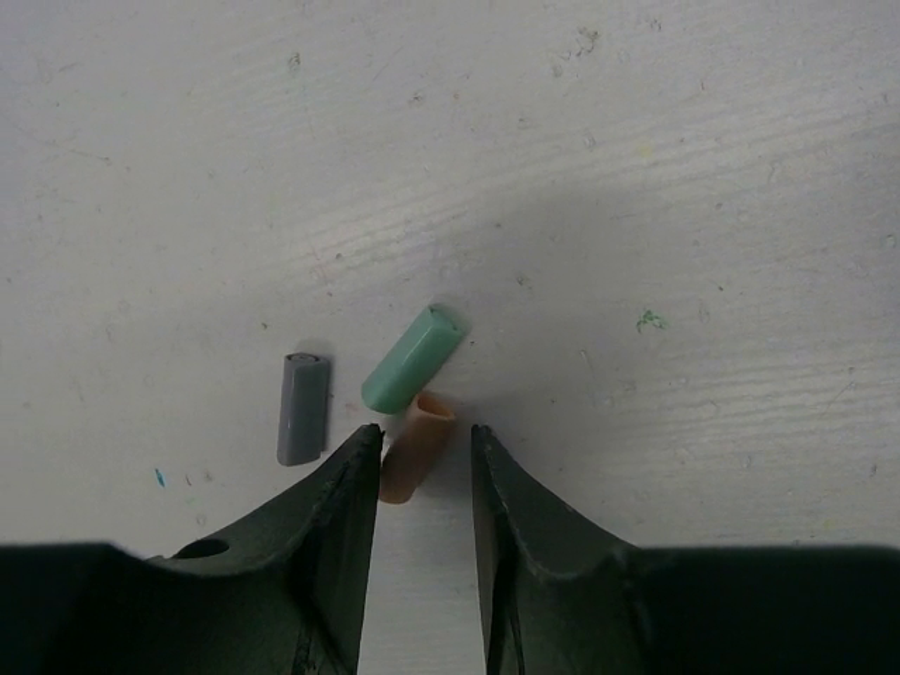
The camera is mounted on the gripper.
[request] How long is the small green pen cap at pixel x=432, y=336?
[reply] Approximately 3.2 centimetres
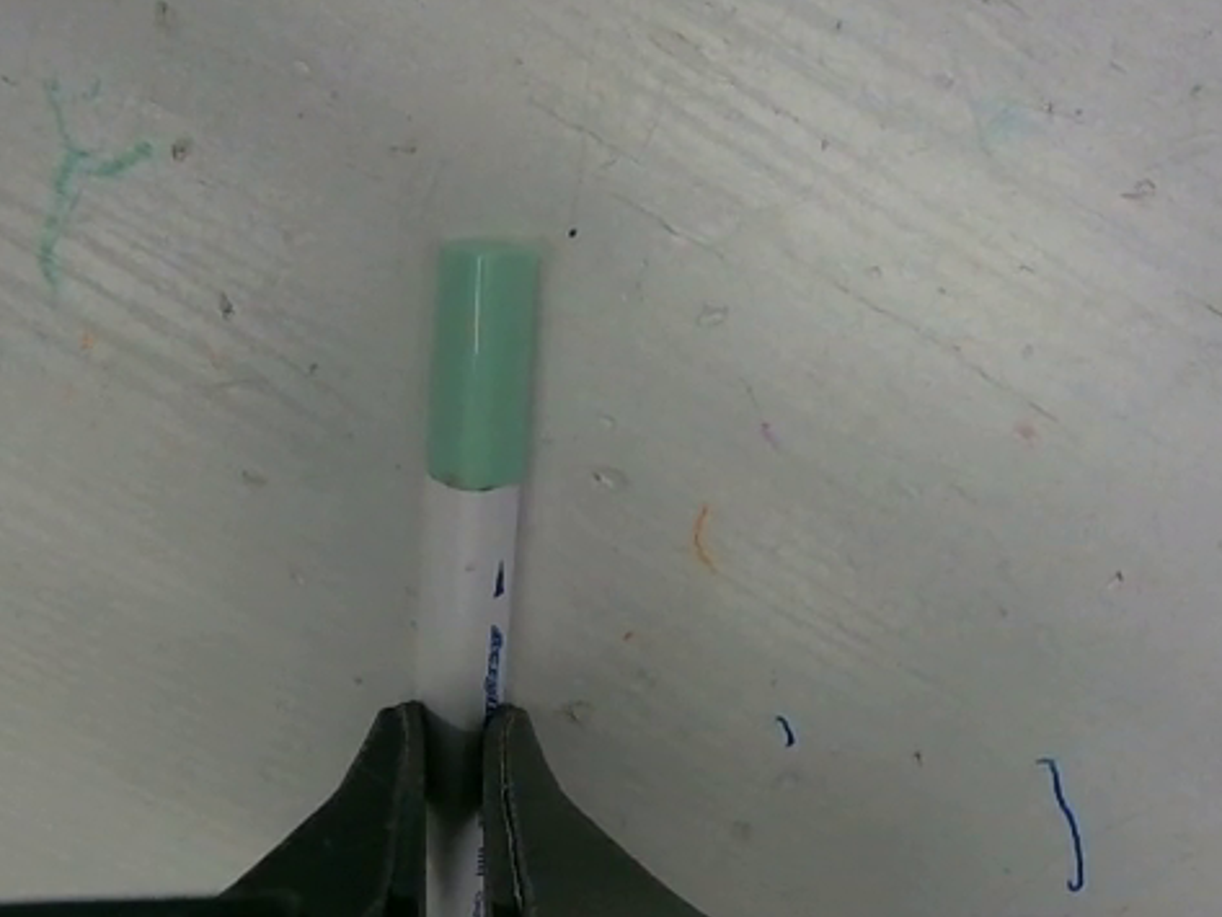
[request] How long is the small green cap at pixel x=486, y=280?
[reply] Approximately 3.1 centimetres
